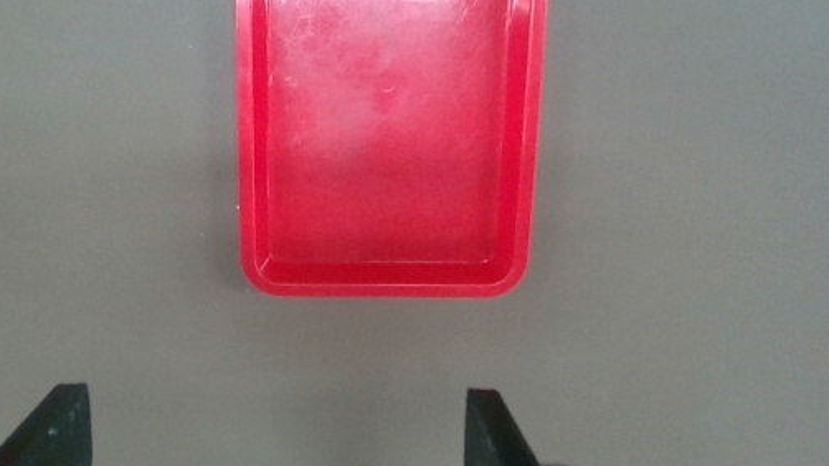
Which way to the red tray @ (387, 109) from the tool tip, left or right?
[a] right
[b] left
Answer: a
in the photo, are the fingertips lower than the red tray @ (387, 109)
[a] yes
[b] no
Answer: a
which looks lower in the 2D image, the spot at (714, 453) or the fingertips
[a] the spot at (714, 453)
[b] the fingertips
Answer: a
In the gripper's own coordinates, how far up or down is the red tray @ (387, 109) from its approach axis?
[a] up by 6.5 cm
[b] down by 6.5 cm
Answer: a
